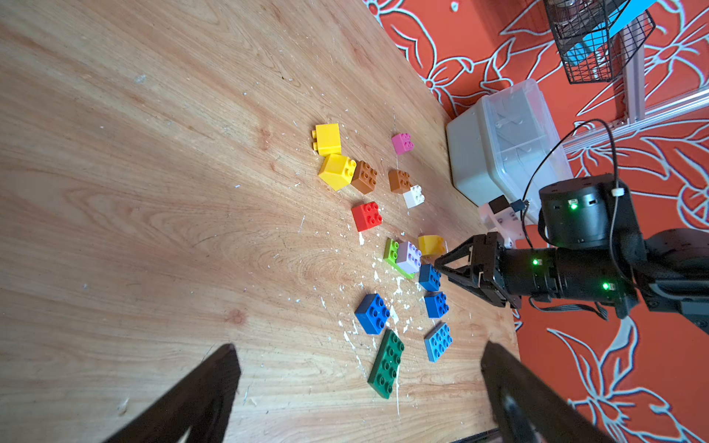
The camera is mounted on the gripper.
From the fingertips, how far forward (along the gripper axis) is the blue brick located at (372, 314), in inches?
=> About 5.8 in.
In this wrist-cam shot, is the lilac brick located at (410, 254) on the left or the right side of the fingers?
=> Right, no doubt.
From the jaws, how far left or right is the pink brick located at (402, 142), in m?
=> 0.082 m to the right, more or less.
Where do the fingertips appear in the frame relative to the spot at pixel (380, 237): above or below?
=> In the frame, the fingertips are below the spot at pixel (380, 237).
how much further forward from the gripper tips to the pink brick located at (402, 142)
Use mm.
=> 396 mm forward.
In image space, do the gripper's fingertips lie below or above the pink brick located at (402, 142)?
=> In the shot, the gripper's fingertips are below the pink brick located at (402, 142).
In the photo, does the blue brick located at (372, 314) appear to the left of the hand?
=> no
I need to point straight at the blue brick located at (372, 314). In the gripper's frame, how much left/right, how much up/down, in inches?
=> The in-plane displacement from the gripper axis to the blue brick located at (372, 314) amounts to 0.7 in to the right and 5.5 in down.
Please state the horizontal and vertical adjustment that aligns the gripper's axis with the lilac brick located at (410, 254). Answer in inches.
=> It's 3.0 in to the right and 4.8 in down in the gripper's frame.
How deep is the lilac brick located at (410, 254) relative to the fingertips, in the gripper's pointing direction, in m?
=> I'd say 0.234 m.
